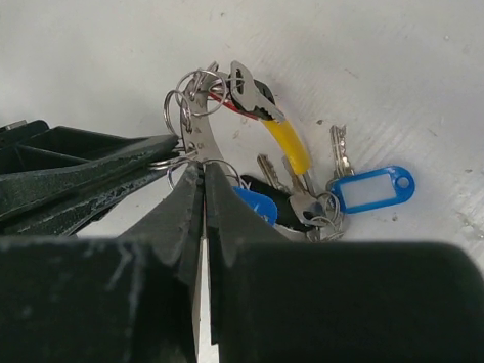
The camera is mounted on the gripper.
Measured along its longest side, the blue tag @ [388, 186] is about 4.4 cm.
